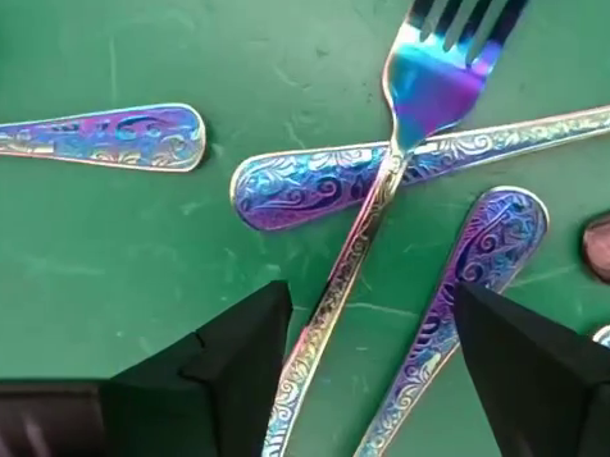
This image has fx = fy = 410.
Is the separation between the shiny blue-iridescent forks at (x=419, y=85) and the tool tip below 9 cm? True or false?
True
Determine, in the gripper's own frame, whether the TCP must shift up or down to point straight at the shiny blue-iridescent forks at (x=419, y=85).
Up
